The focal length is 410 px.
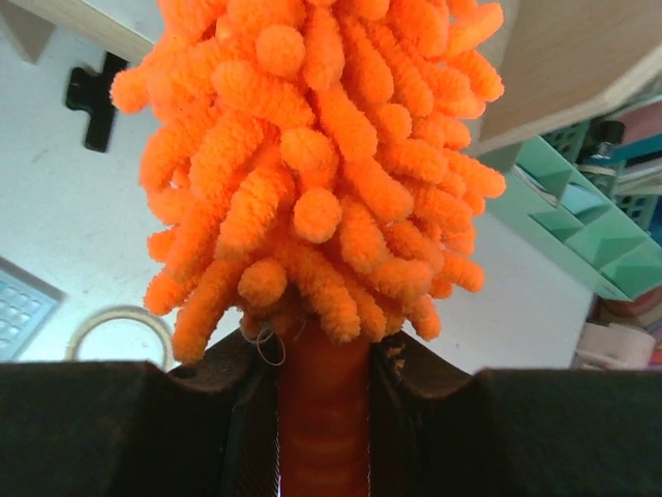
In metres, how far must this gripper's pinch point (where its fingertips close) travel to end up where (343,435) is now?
0.055

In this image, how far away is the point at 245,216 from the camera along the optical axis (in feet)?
0.261

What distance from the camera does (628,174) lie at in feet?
1.740

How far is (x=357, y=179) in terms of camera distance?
8.6 cm

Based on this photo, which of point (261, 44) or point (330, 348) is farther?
point (330, 348)

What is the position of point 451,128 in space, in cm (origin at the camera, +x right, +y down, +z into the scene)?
(3.1, -3.1, 10.3)

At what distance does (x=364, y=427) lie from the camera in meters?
0.105

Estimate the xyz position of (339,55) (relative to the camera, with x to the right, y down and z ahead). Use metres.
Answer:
(0.002, -0.038, 0.079)

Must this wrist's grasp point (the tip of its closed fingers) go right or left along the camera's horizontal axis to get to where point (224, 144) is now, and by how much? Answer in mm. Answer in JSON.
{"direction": "left", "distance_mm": 19}

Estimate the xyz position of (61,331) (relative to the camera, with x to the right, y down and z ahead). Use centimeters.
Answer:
(-24.9, 7.3, 37.6)

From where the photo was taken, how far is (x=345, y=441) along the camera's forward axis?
10.3cm

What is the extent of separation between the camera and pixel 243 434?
0.064 metres

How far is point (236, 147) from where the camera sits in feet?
0.261

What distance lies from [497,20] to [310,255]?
0.075 m

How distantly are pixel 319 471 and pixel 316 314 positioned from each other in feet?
0.135

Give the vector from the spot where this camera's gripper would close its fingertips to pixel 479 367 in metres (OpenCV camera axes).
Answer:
(0.205, 0.138, 0.406)

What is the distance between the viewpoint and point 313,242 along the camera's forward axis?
0.293 ft

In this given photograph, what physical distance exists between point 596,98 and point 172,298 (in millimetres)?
191

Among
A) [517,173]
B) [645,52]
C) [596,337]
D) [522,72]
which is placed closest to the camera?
[645,52]

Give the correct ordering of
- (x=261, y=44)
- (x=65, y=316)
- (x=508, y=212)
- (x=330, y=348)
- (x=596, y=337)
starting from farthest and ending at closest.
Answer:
(x=596, y=337), (x=508, y=212), (x=65, y=316), (x=330, y=348), (x=261, y=44)

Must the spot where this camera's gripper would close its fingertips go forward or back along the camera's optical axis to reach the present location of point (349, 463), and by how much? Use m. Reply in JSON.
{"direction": "back", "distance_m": 0.046}

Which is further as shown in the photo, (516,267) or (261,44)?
(516,267)

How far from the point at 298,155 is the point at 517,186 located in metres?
0.469

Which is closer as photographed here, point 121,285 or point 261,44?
point 261,44

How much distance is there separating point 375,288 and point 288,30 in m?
0.056

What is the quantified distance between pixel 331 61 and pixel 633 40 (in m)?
0.168

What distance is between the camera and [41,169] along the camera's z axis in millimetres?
375
